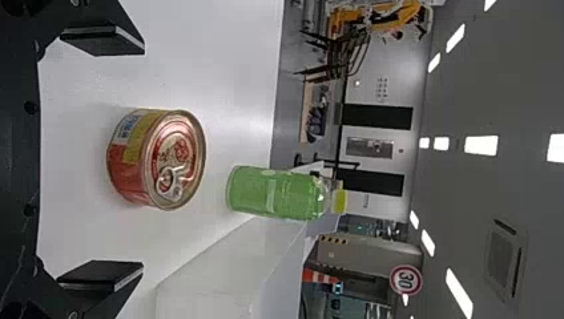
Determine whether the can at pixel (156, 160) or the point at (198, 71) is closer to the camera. The can at pixel (156, 160)
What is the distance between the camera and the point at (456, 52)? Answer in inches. 259.6 in
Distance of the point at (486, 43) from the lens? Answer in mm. 4859 mm
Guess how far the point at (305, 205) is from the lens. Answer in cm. 35.0 cm
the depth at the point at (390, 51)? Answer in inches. 398.7 in
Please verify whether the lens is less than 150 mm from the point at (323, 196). Nope
